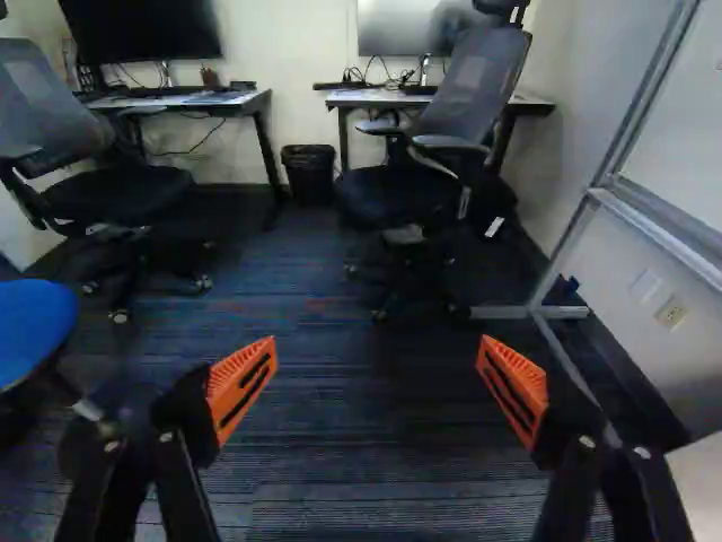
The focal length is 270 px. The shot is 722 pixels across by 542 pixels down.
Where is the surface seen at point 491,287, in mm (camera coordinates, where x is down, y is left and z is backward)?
(33, -655, -1464)

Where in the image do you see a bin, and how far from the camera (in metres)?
[307, 172], 1.949 metres

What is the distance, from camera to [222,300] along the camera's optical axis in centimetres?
136.5

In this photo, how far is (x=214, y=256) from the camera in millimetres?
1635

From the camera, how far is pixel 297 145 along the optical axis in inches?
80.33

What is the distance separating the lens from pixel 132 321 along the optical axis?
1251 millimetres

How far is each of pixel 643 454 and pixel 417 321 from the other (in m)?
1.20

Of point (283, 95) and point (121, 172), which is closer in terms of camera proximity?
point (121, 172)

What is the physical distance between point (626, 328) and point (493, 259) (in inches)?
29.53

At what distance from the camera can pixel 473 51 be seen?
0.94m

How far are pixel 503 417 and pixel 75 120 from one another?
6.822 feet

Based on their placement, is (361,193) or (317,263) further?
(317,263)

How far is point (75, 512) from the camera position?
0.243 ft

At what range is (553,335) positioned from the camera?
3.626 feet

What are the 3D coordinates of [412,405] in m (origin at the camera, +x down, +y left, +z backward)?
(0.457, -0.151, -0.985)

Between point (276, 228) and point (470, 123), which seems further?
point (276, 228)

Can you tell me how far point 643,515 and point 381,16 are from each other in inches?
81.85

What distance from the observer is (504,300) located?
1389mm
